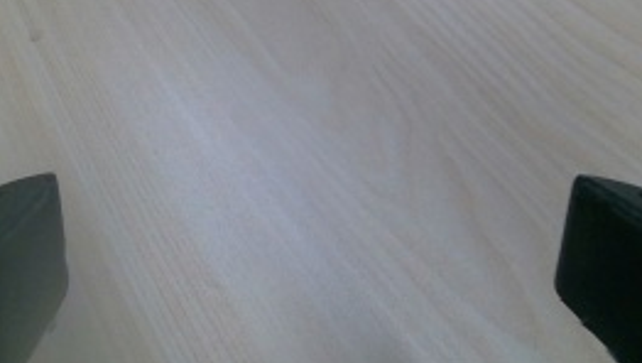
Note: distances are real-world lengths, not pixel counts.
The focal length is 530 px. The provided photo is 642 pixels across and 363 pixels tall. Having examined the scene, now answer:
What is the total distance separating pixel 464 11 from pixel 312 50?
0.068 metres

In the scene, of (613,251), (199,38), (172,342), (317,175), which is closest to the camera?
(613,251)

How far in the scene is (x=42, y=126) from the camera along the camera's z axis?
7.65 inches

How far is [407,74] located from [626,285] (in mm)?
139

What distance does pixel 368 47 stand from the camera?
0.218m

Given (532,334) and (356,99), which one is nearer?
(532,334)

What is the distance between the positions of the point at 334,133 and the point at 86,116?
96mm

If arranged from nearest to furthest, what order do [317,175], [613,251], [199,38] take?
[613,251], [317,175], [199,38]

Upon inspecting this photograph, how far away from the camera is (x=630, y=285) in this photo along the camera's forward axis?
3.41 inches

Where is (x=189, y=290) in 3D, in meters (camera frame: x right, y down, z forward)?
(-0.043, 0.035, 0.171)

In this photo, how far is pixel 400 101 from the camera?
0.208m

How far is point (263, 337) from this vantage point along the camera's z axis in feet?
0.547

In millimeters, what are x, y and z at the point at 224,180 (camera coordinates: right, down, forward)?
(-35, -1, 189)

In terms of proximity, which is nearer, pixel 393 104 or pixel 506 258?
pixel 506 258

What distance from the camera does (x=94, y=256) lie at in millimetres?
174

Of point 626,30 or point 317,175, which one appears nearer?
point 317,175

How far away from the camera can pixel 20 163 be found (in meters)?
0.187

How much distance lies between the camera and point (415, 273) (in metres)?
0.179

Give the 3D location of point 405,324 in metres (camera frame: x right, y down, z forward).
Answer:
(0.026, 0.045, 0.172)

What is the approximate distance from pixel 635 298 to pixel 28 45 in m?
0.224

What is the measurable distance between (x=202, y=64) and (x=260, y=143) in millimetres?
44

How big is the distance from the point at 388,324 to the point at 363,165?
0.056 meters

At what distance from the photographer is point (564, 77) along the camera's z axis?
217 mm
